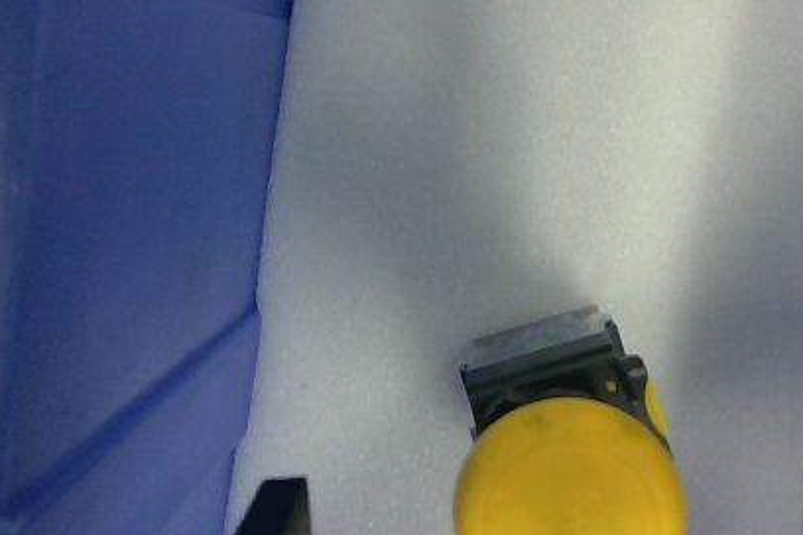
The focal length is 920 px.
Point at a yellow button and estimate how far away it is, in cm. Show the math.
Position in the image: (567, 488)
Opposite edges: (455, 511), (683, 511)
Span in pixels = 683 − 455 = 228 px
Real span ≈ 4.0 cm
Distance = focal length × real span / span in pixels = 920 × 4.0 / 228 = 16.1 cm
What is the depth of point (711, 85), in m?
0.209
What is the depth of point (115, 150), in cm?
13.8
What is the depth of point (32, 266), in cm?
12.1
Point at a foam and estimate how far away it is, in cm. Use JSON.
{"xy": [664, 59], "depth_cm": 20.9}
